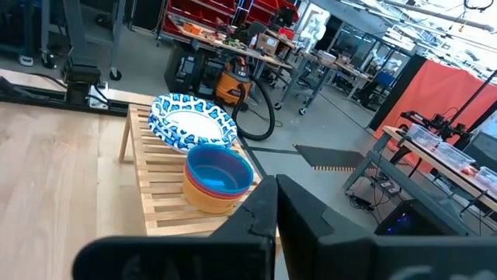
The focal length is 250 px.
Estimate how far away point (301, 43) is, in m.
3.677
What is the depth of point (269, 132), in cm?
311.1
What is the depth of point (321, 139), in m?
3.840
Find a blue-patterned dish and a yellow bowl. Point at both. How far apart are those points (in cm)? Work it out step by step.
Blue-patterned dish: pixel (189, 121), depth ≈ 58.5 cm
Yellow bowl: pixel (210, 204), depth ≈ 39.7 cm
Difference across the image ≈ 16.5 cm
Depth difference = 58.5 − 39.7 = 18.8 cm
Straight-line distance = √(difference across the image² + depth difference²) = √(16.5² + 18.8²) = 25.0 cm
